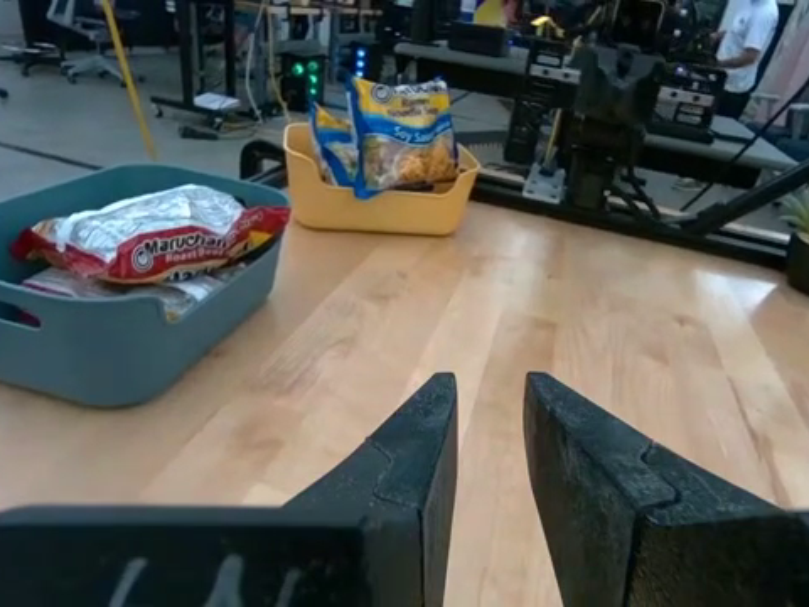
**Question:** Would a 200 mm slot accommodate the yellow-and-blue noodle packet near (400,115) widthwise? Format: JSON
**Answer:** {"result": true}

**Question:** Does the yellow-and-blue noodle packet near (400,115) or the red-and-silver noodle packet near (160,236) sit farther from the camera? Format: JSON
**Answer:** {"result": "yellow-and-blue noodle packet"}

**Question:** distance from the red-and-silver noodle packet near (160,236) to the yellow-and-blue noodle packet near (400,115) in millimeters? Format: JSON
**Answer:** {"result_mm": 283}

